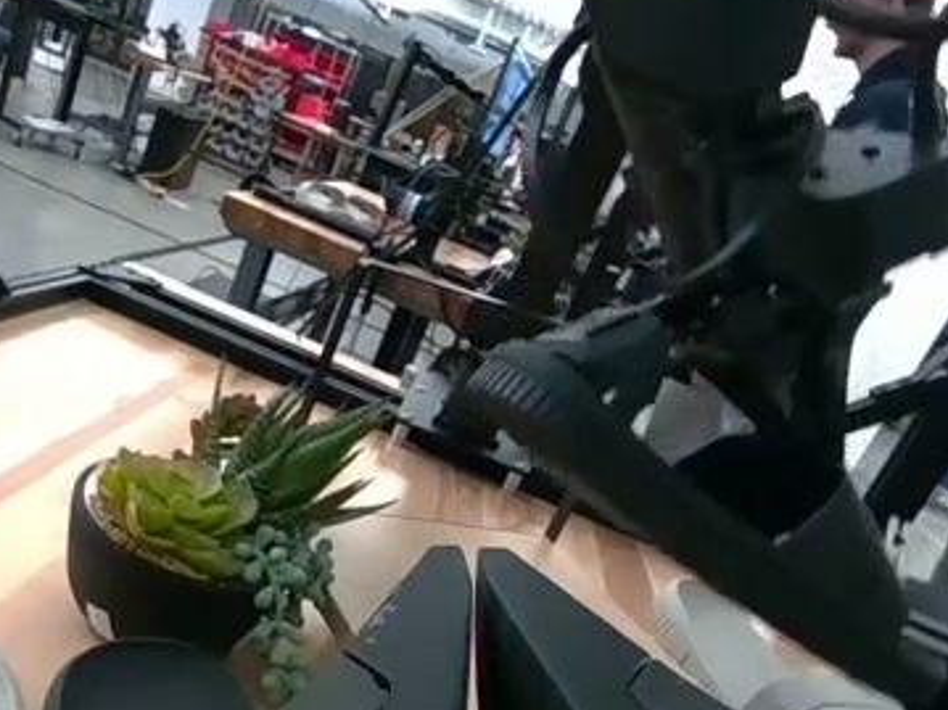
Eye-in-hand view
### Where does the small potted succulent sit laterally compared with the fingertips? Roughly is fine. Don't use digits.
Left: nine centimetres.

